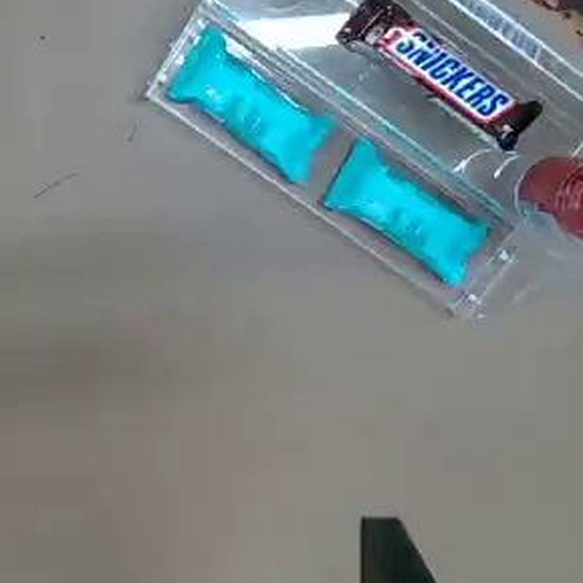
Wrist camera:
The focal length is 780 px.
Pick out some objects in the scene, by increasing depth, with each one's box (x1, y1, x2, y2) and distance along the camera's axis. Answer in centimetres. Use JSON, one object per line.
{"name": "turquoise wrapped snack", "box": [167, 26, 335, 184], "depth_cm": 56.7}
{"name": "turquoise wrapped snack", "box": [323, 139, 488, 286], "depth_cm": 58.1}

